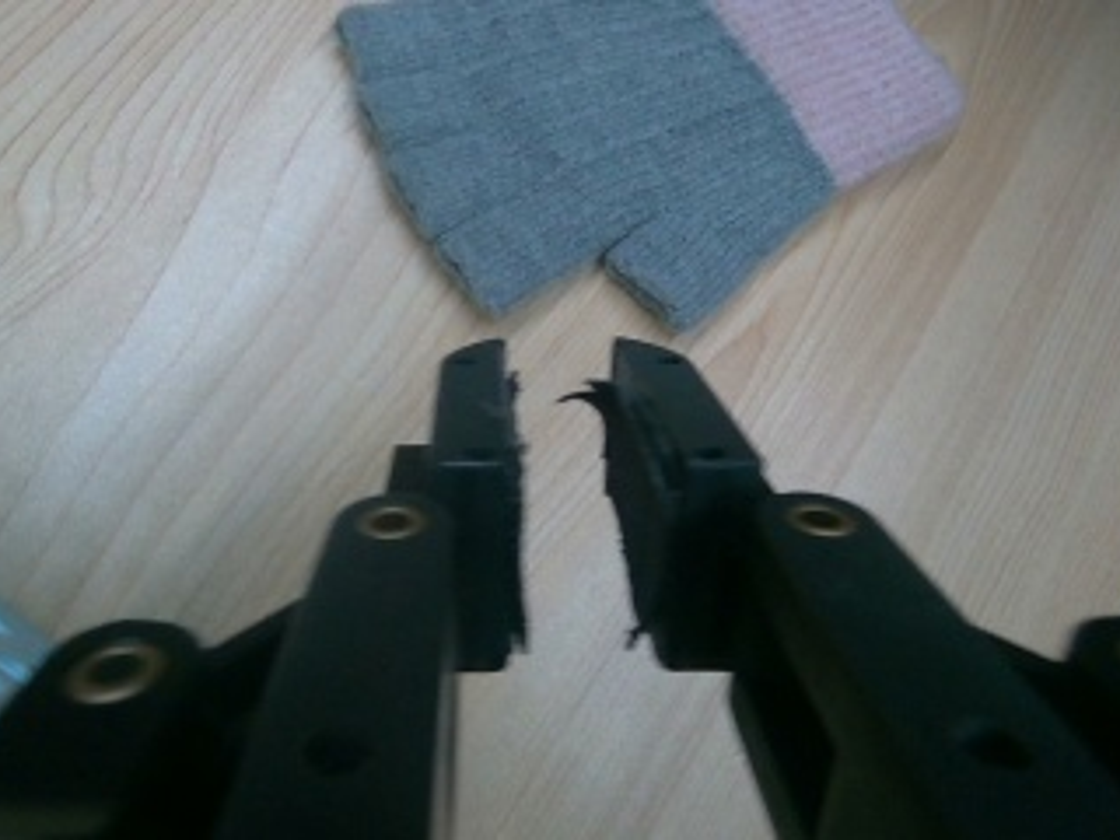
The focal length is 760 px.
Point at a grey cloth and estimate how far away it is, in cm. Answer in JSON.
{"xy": [586, 131], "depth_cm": 19.7}
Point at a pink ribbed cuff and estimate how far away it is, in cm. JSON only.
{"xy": [869, 92], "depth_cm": 20.8}
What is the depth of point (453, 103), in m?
0.195
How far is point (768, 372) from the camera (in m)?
0.197
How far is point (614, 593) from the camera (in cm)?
17.5
